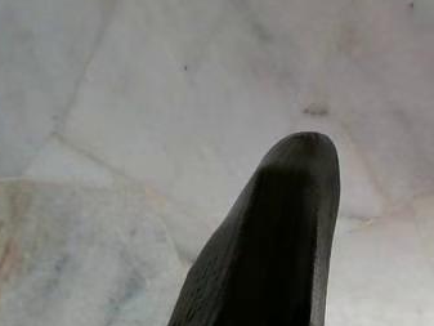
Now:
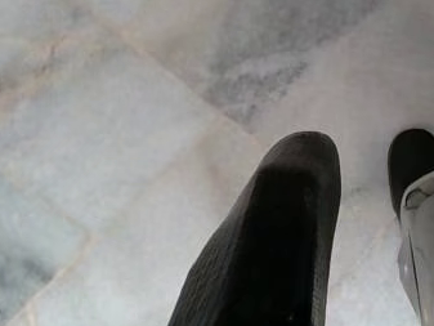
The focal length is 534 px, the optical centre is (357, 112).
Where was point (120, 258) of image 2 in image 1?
[364, 287]
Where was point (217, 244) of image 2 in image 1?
on the gripper
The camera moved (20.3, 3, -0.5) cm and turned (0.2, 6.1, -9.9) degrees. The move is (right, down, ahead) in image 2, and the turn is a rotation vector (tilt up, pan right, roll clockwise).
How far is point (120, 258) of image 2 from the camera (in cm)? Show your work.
Same point in image 1: (364, 287)
Lens distortion: small
Without the rotation = (364, 287) rotated by (-0.2, -6.1, 9.9) degrees = (277, 284)
Disparity in x = 277 - 120 = 157 px
Pixels from centre = 277 - 357 = -80 px
Depth = (focal length · move right - pixels from centre · move ahead) / disparity = (534 · 20.3 - (-80) · (-0.5)) / 157 = (10840.2 - 40) / 157 = 10800.2 / 157 = 68.8 cm
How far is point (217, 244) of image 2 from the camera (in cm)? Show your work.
Same point in image 1: it moves with the camera, so can't triangulate
Depth ≈ 6.7 cm
